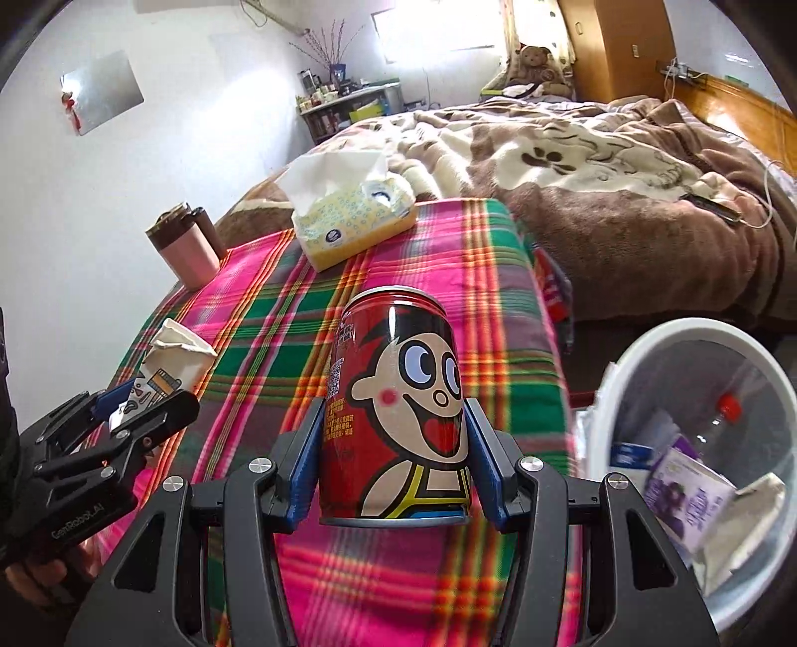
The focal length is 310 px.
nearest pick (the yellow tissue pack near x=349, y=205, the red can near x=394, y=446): red can
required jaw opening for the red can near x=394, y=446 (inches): 1.8
